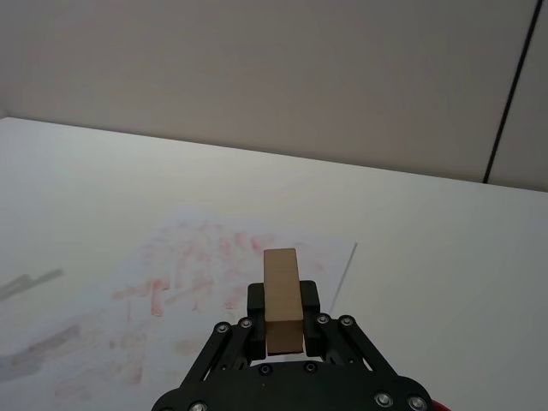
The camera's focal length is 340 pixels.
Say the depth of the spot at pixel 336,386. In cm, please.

10.3 centimetres

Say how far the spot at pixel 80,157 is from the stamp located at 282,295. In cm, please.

49.5 centimetres

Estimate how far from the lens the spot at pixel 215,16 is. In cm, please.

42.2 centimetres

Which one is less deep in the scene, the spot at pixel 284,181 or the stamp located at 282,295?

the stamp located at 282,295

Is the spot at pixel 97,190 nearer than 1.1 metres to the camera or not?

yes

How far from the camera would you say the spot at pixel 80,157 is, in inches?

20.9 inches

